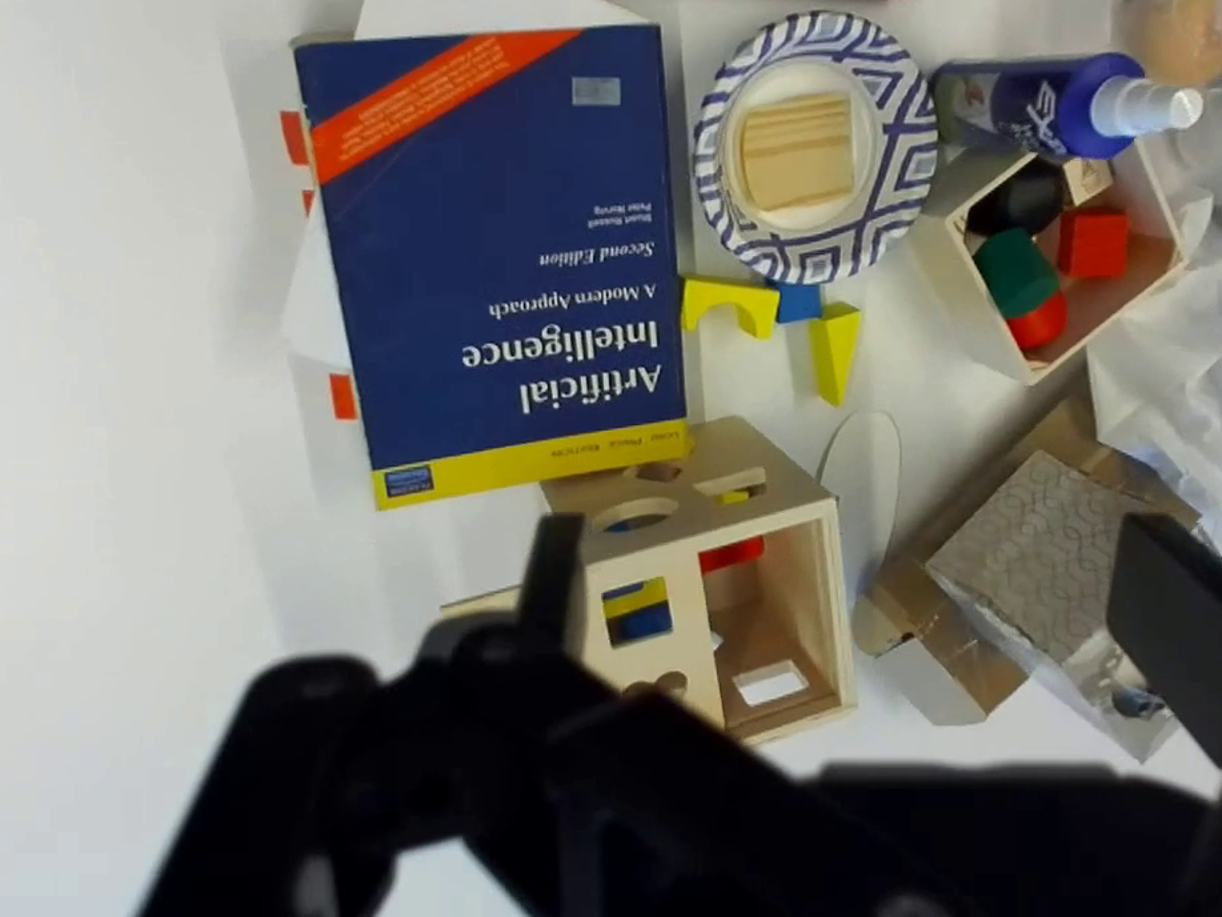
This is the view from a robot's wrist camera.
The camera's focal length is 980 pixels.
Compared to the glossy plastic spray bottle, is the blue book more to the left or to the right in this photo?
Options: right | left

left

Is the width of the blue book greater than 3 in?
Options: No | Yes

Yes

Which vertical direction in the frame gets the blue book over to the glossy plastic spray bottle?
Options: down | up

up

